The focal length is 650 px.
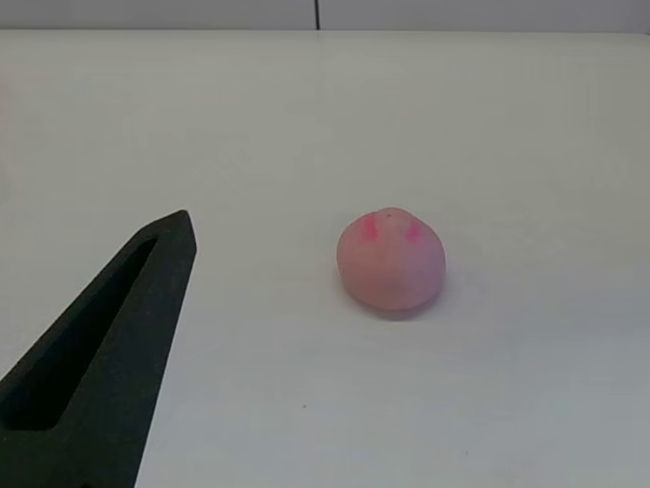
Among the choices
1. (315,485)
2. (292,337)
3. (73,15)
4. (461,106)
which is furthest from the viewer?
(73,15)

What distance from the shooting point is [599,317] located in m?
0.349

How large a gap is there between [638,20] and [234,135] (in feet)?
1.454

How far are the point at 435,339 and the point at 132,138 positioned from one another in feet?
1.050

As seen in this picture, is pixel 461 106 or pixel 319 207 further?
pixel 461 106

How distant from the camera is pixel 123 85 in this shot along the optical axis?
0.616m

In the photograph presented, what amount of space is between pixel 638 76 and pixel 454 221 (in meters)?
0.290

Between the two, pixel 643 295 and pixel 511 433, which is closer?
pixel 511 433

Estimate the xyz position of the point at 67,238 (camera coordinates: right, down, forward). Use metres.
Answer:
(-0.169, -0.004, 0.439)

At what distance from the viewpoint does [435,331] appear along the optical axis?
351 mm

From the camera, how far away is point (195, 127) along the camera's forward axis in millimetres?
545

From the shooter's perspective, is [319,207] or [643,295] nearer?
[643,295]

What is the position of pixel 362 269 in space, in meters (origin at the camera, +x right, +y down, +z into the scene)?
(0.021, 0.014, 0.344)

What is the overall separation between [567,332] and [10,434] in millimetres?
317

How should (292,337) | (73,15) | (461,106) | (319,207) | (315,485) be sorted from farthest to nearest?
(73,15)
(461,106)
(319,207)
(292,337)
(315,485)

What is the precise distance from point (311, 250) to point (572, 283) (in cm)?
16.1

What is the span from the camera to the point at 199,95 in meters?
0.590

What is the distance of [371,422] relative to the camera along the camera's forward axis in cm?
30.9

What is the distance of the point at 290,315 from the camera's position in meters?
0.369

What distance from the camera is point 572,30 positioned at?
0.664 meters

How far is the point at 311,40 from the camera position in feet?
2.209

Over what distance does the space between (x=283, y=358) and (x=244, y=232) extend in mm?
116

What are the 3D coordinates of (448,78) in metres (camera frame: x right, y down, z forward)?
(0.115, -0.153, 0.593)
